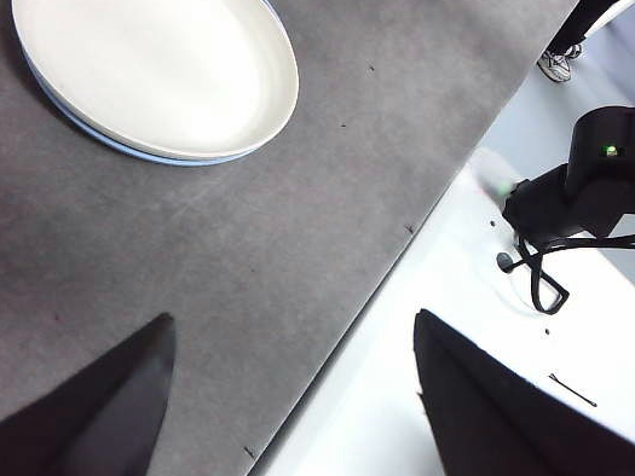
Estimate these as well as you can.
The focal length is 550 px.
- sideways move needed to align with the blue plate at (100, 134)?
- Left by 0.130 meters
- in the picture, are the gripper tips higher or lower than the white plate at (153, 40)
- Lower
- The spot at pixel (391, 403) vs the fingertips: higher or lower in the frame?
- Lower
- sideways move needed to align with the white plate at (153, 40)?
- Left by 0.110 meters
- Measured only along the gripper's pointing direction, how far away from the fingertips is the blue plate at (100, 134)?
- Approx. 0.248 meters
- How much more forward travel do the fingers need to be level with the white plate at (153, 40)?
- Approx. 0.328 meters
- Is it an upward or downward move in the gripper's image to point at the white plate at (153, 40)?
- Up
